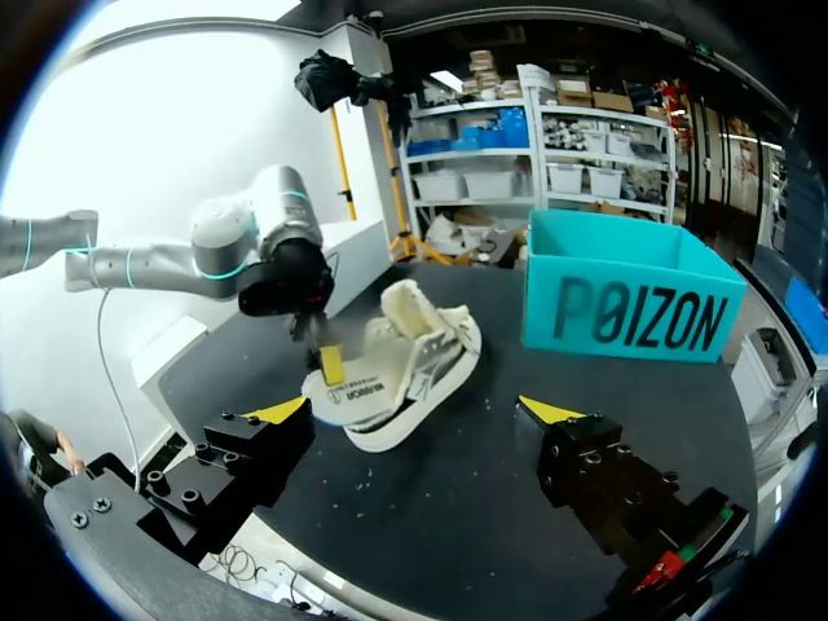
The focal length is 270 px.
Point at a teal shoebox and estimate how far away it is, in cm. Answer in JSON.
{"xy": [619, 285], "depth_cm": 28.9}
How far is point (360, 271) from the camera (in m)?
0.655
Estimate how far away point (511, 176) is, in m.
1.953
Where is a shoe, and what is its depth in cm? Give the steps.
Location: (421, 348)
Edge pixels: (365, 338), (437, 404)
Size in the image = √((437 - 365)² + (404 - 338)²) = 98 px
True size ≈ 12.1 cm
Depth = focal length × true size / size in the image = 270 × 12.1 / 98 = 33.3 cm
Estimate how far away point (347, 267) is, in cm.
60.7
